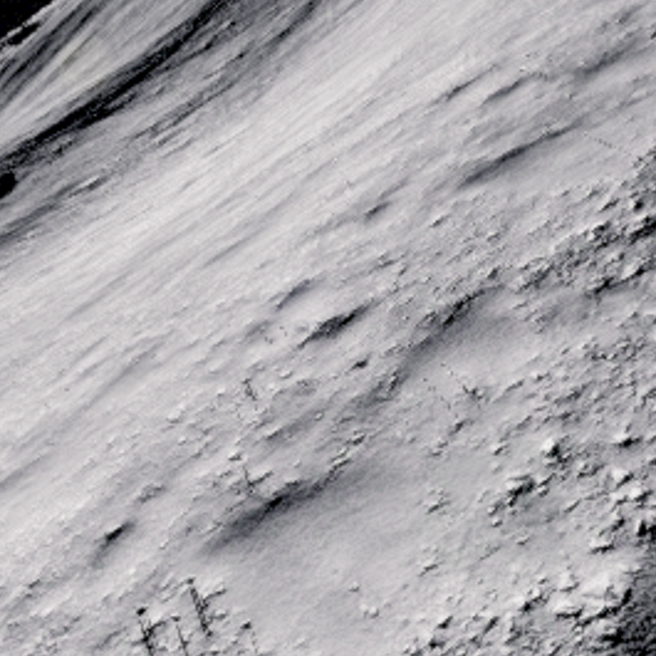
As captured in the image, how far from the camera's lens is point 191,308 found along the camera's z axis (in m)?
9.19

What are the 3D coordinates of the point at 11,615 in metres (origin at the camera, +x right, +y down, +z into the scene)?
(-2.22, 1.94, 5.65)

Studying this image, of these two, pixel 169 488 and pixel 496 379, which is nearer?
pixel 496 379

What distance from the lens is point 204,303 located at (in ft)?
29.8

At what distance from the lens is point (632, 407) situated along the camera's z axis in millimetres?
4421

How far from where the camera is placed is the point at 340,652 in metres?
4.07

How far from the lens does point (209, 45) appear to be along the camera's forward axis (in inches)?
1596

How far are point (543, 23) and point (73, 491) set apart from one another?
8328 mm

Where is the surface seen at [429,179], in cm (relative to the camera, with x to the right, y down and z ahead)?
(100, -157, 830)

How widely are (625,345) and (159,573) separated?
304 cm

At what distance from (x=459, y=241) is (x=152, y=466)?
3.07 m

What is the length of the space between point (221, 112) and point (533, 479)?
26.8 meters

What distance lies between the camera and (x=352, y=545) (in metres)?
4.58

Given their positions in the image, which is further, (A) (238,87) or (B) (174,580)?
(A) (238,87)

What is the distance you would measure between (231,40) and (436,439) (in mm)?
37404

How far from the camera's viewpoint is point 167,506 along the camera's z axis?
19.0ft

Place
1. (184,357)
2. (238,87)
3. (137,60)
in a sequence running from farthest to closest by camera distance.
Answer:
(137,60), (238,87), (184,357)

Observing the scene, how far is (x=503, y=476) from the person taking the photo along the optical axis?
14.6 feet

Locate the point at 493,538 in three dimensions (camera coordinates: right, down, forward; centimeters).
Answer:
(71, 92, 417)

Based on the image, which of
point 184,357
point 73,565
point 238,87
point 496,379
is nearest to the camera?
point 496,379

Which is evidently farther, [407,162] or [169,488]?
[407,162]

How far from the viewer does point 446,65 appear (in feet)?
38.5

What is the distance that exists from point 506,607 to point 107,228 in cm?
1959
